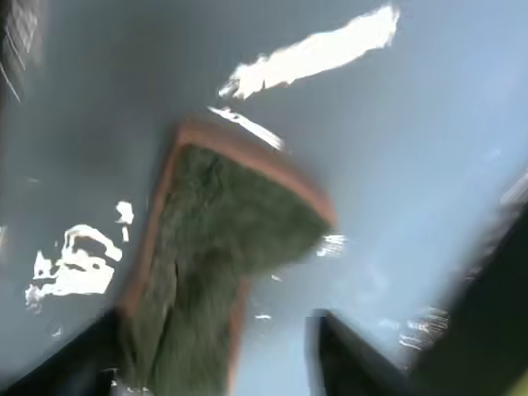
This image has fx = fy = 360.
Input: How far to the side of the end effector does the dark scrubber @ (242, 216) lie, in centimeters? Answer in JSON. Positive means right.
Output: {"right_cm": 0.8}
Input: wrist camera vertical offset from the tool axis to the dark scrubber @ (242, 216)
I need it in centimeters. Answer in JSON. Count down as positive.
Output: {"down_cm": -2.1}
Input: Please tell me the depth of the dark scrubber @ (242, 216) as seen from the camera. I need it in centimeters. Answer in JSON.
Output: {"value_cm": 10.6}
